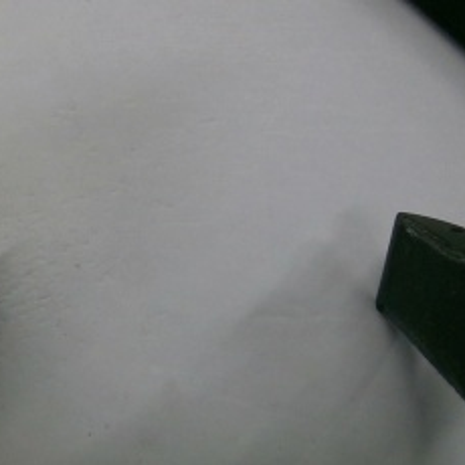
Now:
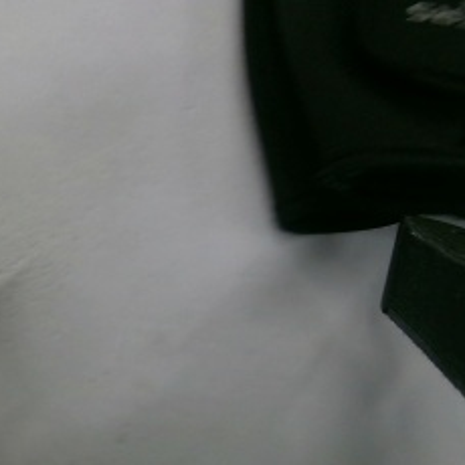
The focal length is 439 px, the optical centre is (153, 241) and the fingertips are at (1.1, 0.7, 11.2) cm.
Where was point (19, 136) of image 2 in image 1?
[21, 143]
